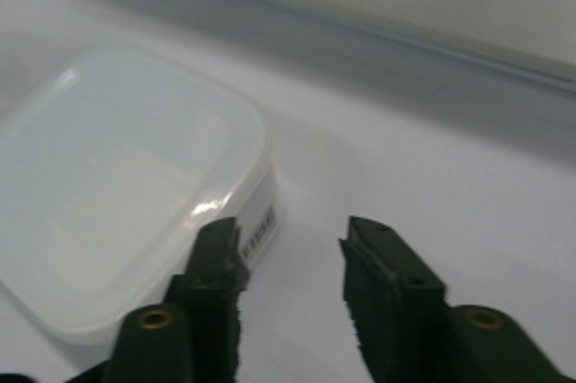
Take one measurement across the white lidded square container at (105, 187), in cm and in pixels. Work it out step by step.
Real span ≈ 11.2 cm
Edge pixels: (11, 295), (236, 95)
Span in pixels = √((236 − 11)² + (295 − 95)²) = 301 px
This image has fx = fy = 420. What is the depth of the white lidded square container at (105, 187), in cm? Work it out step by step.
Depth = focal length × real span ÷ span in pixels = 420 × 11.2 ÷ 301 = 15.6 cm
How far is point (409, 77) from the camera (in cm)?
23.4
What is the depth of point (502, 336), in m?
0.066
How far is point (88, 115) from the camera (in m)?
0.182
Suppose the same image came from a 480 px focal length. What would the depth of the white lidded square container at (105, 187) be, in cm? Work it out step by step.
Depth = focal length × real span ÷ span in pixels = 480 × 11.2 ÷ 301 = 17.9 cm
